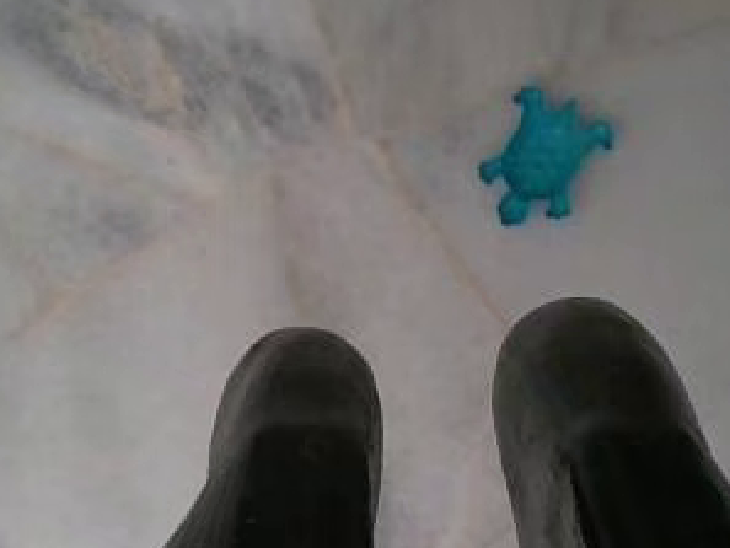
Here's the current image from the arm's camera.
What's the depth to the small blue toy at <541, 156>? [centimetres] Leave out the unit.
69.8
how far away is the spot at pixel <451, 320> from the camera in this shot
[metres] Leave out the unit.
0.703
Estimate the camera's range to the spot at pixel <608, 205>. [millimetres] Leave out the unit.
692
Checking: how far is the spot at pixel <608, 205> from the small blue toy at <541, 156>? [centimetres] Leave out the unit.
5.5
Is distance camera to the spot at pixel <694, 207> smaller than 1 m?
Yes.
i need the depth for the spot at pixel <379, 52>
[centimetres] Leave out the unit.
73.5
